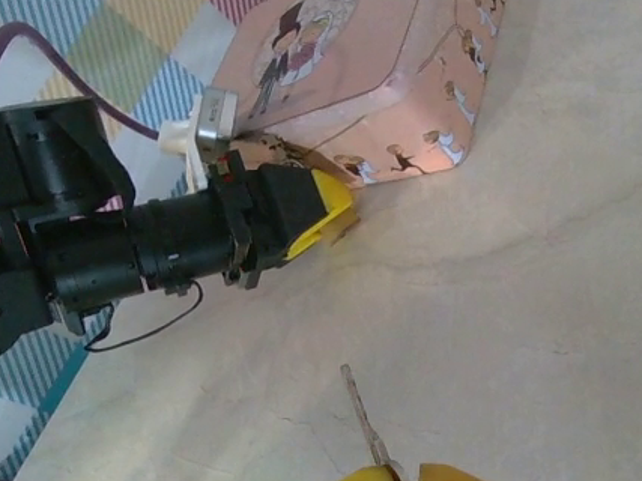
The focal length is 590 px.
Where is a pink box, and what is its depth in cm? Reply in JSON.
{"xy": [360, 59], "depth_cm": 38.6}
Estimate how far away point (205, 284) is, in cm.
55.0
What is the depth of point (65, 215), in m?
0.333
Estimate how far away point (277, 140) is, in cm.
42.8
